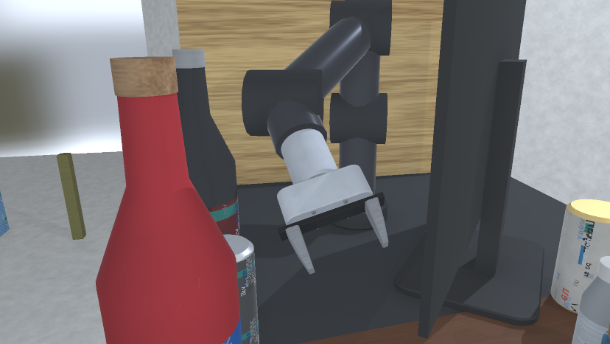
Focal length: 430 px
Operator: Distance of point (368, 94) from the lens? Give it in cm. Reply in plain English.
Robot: Close to 67.2 cm.
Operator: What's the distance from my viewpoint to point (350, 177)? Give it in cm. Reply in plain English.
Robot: Depth: 44.0 cm.
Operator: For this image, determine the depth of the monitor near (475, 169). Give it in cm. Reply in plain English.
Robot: Looks like 44.8 cm.
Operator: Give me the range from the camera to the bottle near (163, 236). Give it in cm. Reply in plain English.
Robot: Around 21.2 cm.
